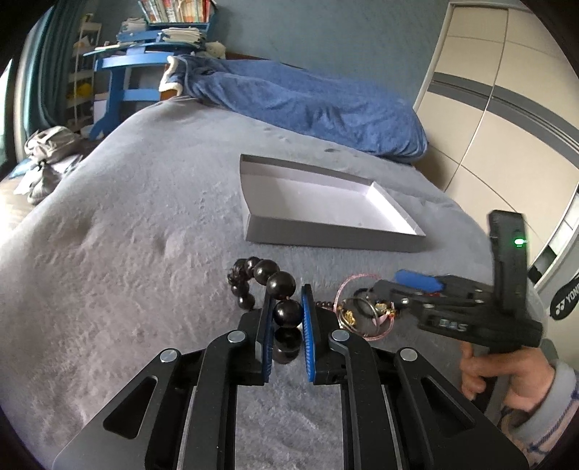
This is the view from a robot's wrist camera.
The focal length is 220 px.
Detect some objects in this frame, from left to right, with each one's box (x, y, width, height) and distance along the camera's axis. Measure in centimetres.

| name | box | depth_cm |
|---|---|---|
| blue blanket | [165, 55, 262, 108] | 96.7 |
| gray open box | [240, 154, 185, 98] | 33.9 |

